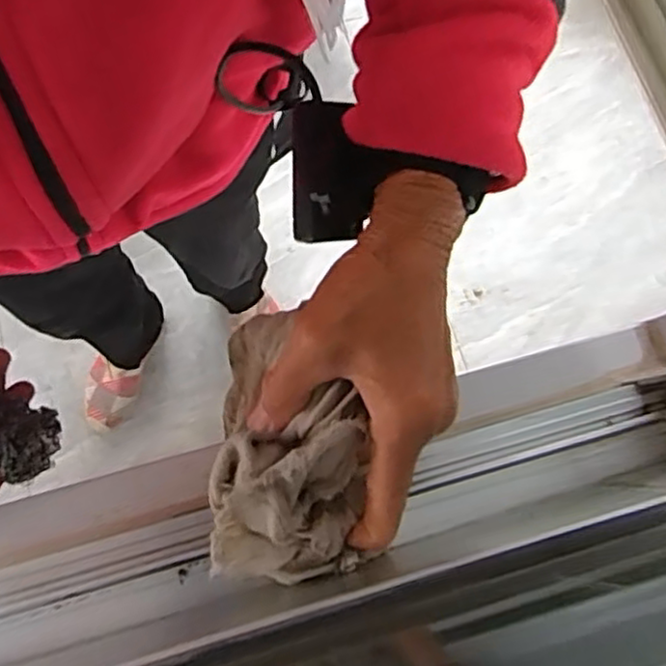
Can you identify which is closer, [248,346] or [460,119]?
[460,119]

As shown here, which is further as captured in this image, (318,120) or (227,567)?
(318,120)

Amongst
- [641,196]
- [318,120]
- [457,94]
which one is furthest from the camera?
[641,196]

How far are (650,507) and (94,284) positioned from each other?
2.266 ft

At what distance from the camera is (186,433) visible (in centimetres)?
128.7

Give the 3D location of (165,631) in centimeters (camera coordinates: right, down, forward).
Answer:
(-7.9, 13.6, 32.6)

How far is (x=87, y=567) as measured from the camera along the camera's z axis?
1.088 feet

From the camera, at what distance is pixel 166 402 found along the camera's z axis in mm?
1201

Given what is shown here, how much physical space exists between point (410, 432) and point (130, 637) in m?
0.16

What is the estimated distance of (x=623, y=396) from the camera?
0.38 metres

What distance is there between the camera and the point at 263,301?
126.9 cm

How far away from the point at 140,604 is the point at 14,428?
0.331ft

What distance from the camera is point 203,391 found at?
127.3 centimetres

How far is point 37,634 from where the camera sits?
318 millimetres

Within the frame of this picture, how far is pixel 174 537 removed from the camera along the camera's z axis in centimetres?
33.5

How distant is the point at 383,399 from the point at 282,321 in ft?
0.23

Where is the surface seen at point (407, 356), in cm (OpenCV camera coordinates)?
(2.8, 0.8, 28.4)

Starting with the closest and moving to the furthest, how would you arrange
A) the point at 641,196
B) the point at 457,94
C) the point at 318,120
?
the point at 457,94
the point at 318,120
the point at 641,196

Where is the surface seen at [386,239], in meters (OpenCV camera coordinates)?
(0.021, -0.040, 0.291)

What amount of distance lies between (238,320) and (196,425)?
0.22m

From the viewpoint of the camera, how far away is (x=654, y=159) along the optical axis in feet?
4.78

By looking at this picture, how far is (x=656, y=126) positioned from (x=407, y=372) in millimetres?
1387

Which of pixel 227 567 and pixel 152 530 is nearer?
pixel 227 567
